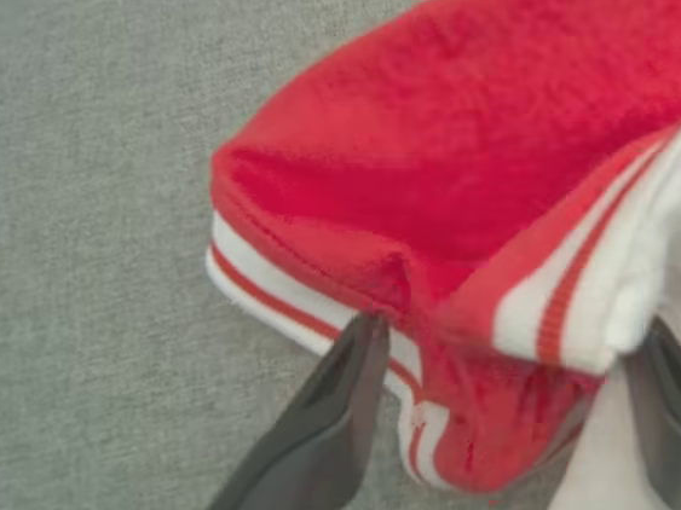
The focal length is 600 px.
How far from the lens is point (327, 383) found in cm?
9.0

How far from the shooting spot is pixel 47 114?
0.185m

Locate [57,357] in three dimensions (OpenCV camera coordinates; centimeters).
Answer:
(-6.4, 2.4, 15.2)

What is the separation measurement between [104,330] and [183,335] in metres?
0.020

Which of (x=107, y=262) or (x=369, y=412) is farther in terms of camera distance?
(x=107, y=262)

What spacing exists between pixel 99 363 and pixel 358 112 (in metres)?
0.084

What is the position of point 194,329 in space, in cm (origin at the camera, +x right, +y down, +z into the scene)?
(-3.2, 1.7, 14.3)

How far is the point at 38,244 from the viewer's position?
16.7 cm

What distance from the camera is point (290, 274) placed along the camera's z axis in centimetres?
12.2

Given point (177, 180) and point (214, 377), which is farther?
point (177, 180)

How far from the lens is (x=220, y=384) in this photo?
13.6cm

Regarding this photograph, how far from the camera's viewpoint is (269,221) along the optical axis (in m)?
0.121

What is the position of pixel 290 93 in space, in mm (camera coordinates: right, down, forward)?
(-9, -30, 119)

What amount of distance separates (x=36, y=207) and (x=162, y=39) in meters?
0.056

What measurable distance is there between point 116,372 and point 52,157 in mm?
65

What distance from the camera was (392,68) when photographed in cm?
10.9

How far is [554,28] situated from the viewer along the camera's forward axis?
0.098 meters

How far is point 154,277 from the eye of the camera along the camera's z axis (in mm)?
152

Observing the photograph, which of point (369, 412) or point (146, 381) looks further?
point (146, 381)

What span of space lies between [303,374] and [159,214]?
5.6 cm

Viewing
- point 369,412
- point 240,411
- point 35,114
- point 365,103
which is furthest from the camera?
point 35,114

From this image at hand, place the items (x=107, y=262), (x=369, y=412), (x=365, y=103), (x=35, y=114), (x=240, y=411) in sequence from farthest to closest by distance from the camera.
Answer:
1. (x=35, y=114)
2. (x=107, y=262)
3. (x=240, y=411)
4. (x=365, y=103)
5. (x=369, y=412)

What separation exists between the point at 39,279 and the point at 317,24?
94 mm
